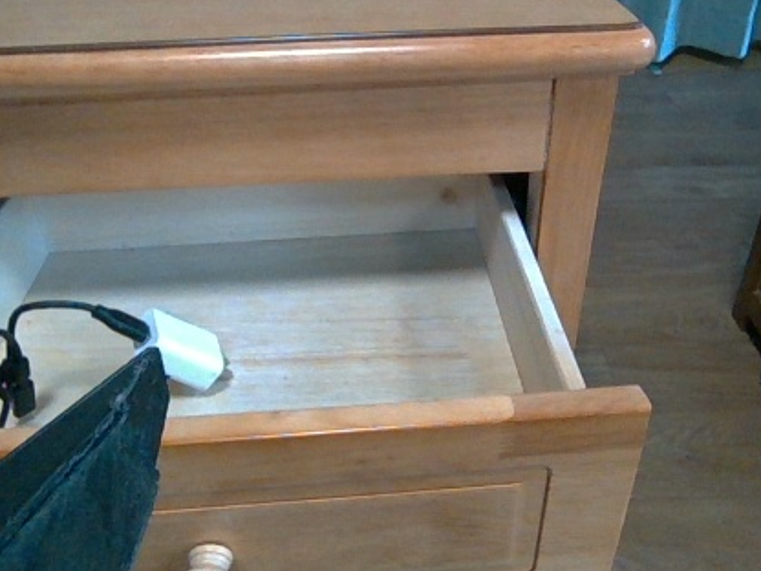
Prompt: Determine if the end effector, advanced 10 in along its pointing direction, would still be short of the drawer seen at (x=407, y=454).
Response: No.

